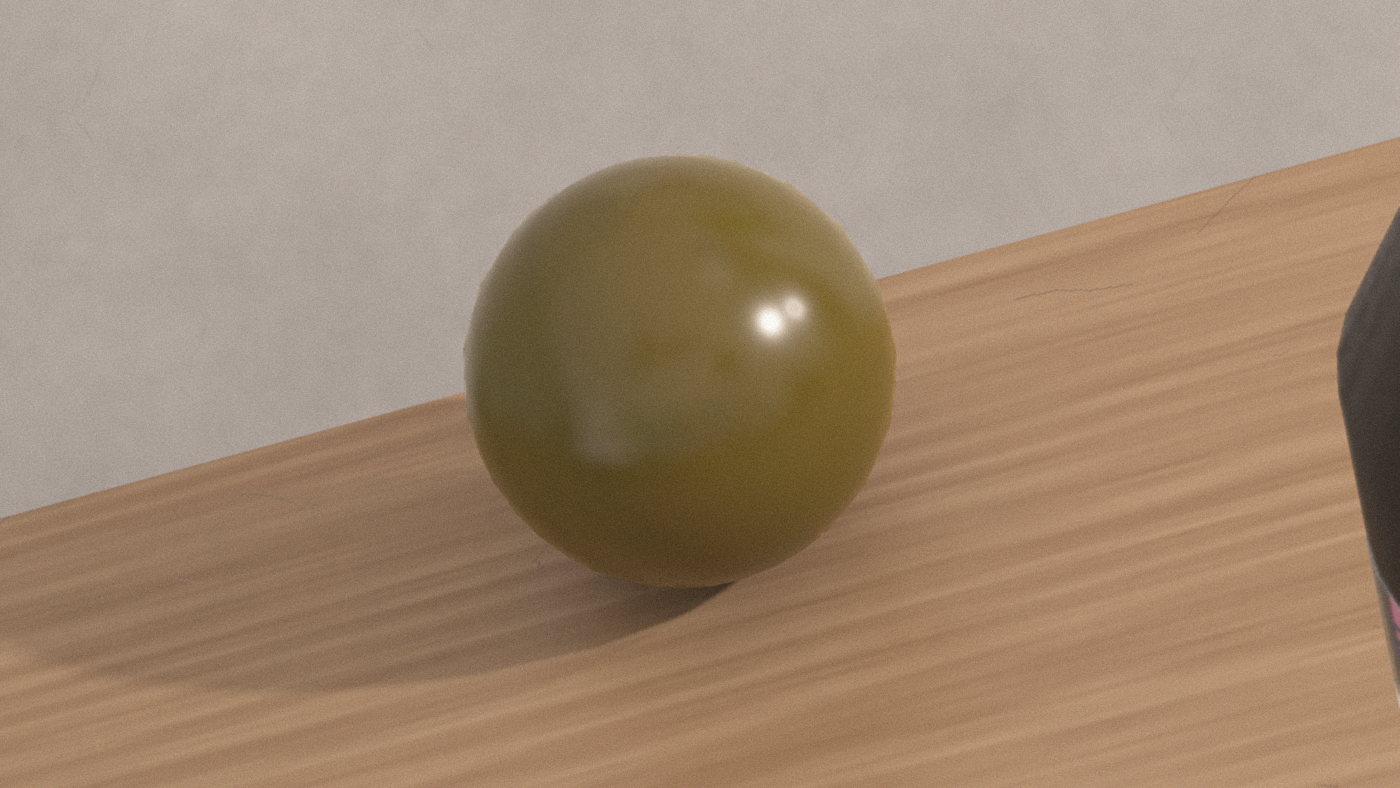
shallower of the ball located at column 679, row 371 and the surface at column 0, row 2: ball located at column 679, row 371
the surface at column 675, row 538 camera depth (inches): 25
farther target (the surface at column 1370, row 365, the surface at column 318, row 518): surface at column 318, row 518
